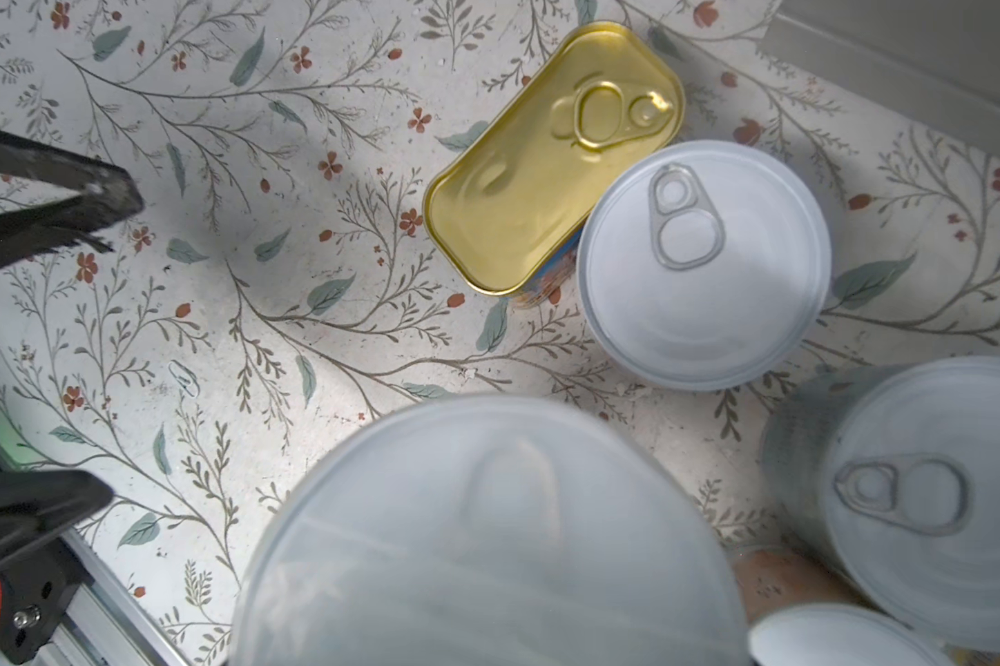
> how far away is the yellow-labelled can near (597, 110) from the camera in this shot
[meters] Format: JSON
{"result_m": 0.172}
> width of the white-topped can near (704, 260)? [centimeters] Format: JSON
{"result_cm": 7.4}
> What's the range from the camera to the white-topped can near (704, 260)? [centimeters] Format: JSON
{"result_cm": 14.8}
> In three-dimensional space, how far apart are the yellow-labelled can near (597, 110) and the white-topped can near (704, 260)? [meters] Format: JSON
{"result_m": 0.068}
